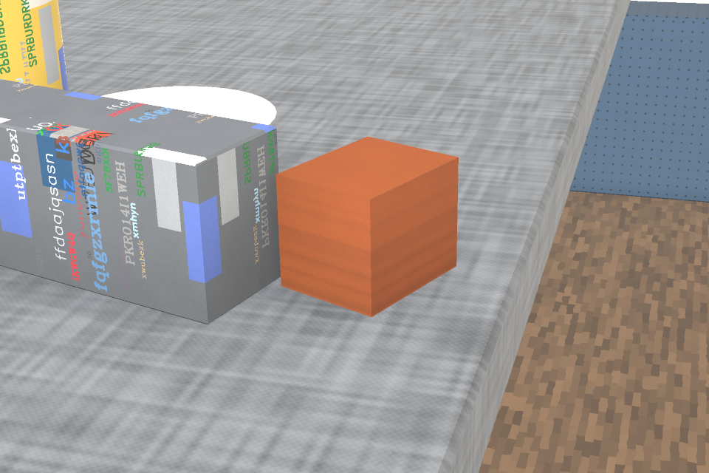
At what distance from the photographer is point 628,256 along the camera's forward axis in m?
2.606

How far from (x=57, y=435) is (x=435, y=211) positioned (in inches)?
4.98

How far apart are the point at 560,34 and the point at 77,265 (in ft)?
1.224

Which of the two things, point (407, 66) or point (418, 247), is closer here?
point (418, 247)

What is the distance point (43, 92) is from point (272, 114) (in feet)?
0.313

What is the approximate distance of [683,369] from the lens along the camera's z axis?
83.95 inches

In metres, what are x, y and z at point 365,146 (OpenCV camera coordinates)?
(0.003, -0.027, 0.345)

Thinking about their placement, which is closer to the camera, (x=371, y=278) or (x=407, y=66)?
(x=371, y=278)

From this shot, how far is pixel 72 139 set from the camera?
31.8 centimetres

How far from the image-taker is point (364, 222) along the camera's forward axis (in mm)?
308

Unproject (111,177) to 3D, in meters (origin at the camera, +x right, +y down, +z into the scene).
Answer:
(-0.067, -0.016, 0.314)

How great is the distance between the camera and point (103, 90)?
0.540 metres

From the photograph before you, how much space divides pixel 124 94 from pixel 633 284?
213.5 cm

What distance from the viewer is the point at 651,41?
109.81 inches

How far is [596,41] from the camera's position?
0.613 meters

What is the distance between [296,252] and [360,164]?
0.032 m

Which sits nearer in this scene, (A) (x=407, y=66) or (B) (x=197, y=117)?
(B) (x=197, y=117)

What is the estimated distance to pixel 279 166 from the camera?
43.6cm

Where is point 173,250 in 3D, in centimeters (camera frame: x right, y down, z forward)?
(-5.0, 0.4, 31.1)

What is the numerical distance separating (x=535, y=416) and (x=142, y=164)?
69.22 inches

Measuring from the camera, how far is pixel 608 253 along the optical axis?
2.624 meters
